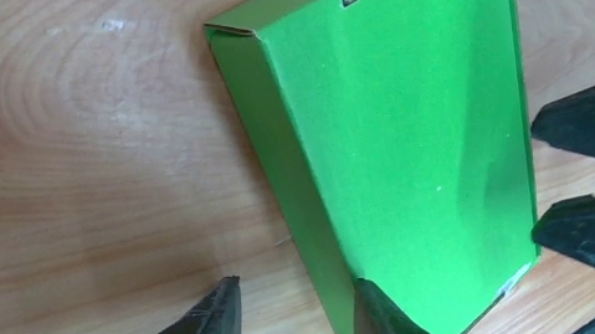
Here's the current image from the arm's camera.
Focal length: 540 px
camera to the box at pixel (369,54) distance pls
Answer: I'd say 12.4 cm.
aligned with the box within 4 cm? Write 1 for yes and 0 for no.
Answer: 0
